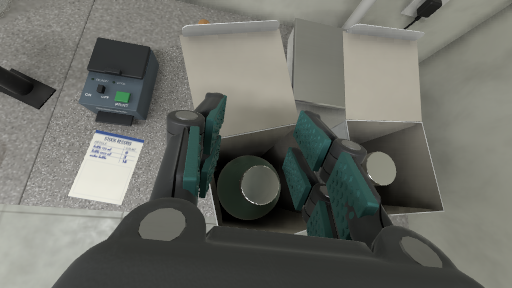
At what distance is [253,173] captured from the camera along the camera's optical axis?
0.203 meters

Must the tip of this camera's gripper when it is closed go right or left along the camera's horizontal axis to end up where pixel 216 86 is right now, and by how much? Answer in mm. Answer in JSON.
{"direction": "left", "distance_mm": 41}

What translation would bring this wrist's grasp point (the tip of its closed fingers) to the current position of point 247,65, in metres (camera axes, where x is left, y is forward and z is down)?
(0.010, 0.073, -0.083)

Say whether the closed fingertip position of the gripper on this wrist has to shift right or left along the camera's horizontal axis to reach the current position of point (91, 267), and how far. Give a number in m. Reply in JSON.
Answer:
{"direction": "left", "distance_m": 0.024}

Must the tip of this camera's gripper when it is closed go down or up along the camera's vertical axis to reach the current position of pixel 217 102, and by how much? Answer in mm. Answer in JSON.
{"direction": "up", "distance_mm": 25}

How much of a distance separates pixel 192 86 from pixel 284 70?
99mm

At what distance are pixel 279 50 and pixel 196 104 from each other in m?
0.108

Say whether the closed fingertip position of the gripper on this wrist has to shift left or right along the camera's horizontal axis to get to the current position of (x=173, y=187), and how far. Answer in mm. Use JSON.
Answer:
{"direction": "left", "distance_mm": 23}

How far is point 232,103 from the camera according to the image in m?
0.196

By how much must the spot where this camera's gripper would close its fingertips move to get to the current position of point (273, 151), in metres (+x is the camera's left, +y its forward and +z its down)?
(-0.027, 0.189, 0.011)

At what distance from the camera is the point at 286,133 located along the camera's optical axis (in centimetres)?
24.4

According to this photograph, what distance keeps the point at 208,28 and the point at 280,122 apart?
0.115 m

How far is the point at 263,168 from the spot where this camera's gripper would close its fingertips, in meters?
0.082

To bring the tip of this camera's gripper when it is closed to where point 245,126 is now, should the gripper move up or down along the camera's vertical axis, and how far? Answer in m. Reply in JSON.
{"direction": "up", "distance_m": 0.019}

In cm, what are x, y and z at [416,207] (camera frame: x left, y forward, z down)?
(-20.5, 24.7, 8.1)

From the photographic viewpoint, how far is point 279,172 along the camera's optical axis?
1.015ft

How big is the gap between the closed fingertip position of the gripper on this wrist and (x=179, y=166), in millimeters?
78

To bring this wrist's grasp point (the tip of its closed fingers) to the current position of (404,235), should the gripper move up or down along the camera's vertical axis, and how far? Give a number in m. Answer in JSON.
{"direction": "down", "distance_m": 0.021}

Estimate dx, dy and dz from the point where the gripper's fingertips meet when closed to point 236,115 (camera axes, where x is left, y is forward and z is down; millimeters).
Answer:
(21, 67, -30)

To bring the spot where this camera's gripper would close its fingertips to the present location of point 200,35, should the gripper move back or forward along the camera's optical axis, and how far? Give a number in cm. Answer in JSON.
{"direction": "forward", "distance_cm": 6.4}
